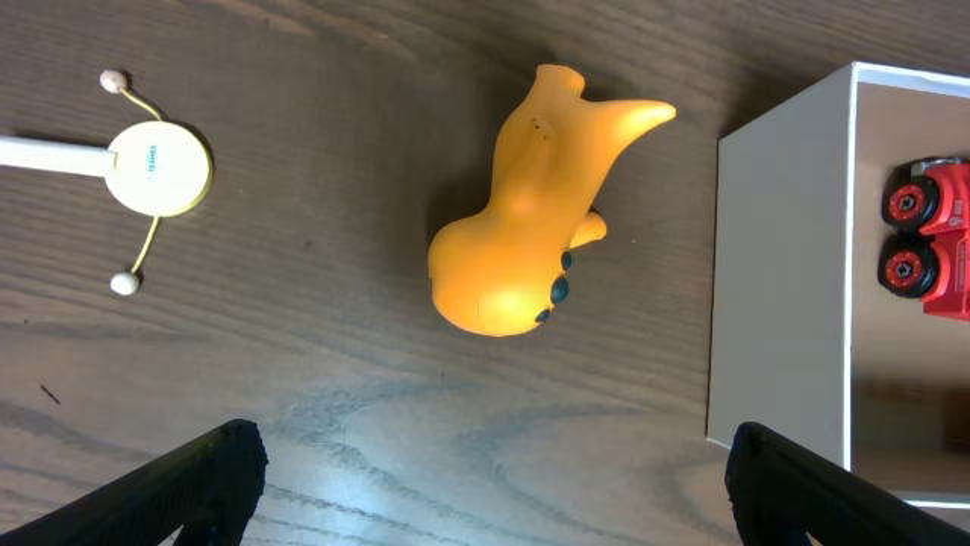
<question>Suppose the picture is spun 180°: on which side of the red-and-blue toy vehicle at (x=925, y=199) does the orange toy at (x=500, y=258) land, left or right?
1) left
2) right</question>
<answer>2) right</answer>
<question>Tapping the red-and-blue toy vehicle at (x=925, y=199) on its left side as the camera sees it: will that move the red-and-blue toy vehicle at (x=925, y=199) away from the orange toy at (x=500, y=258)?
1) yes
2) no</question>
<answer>1) yes</answer>
